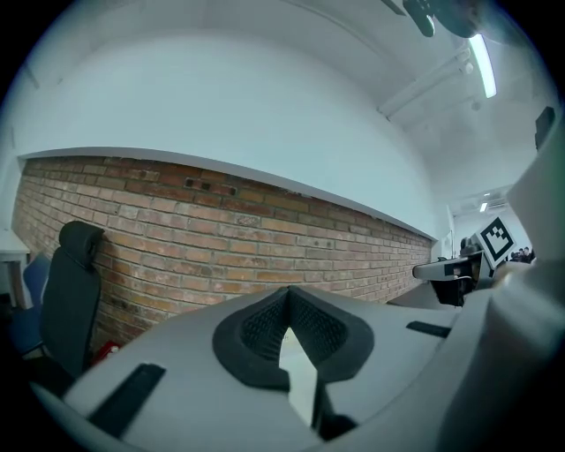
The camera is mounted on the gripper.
**Question:** the depth at the surface at <216, 185> in centimetres?
**Answer:** 53.7 cm

**Question:** What's the camera depth reading for the surface at <363, 139> in centimetres?
**Answer:** 77.4 cm

**Question:** Which is nearer to the camera, would you say: the surface at <335, 143> or the surface at <321, 310>?
**Answer:** the surface at <321, 310>

**Question:** Verify: the surface at <305, 223> has smaller depth from the camera than the surface at <365, 239>. Write 1 for yes and 0 for no.
**Answer:** 1

**Question:** Let me know the depth of the surface at <308, 110>. In centimetres, please.
**Answer:** 60.6 cm

